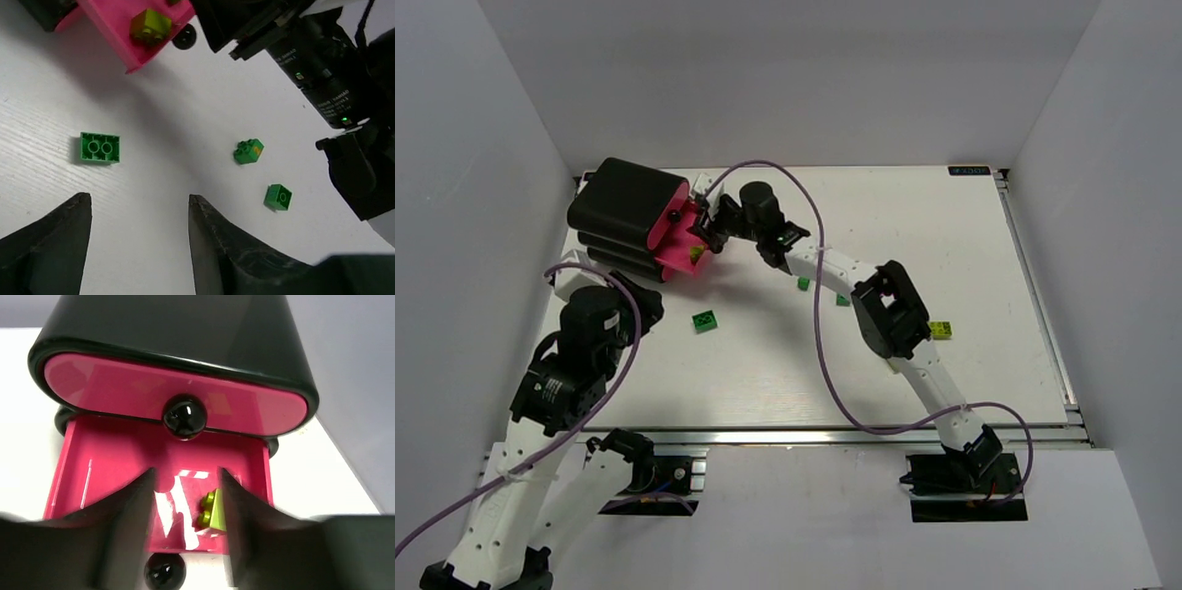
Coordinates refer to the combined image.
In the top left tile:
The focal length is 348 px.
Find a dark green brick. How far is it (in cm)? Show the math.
Location: (102, 149)
Opposite edges: (79, 148), (120, 148)
Size in the image = 120 - 79 = 41 px
True size: about 4.6 cm
Depth = focal length * true size / size in the image = 348 * 4.6 / 41 = 39.0 cm
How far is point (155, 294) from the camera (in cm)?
43.4
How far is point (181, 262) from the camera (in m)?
0.458
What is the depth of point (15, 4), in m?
0.386
